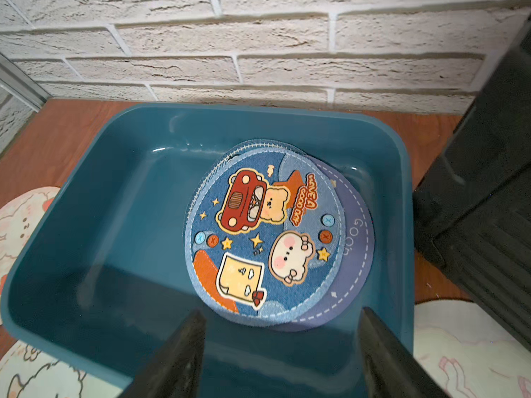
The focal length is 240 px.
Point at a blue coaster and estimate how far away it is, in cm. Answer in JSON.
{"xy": [262, 264], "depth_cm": 24.1}
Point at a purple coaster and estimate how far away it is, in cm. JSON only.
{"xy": [359, 248], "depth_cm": 24.1}
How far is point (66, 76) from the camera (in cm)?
42.9
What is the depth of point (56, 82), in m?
0.449
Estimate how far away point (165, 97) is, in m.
0.413
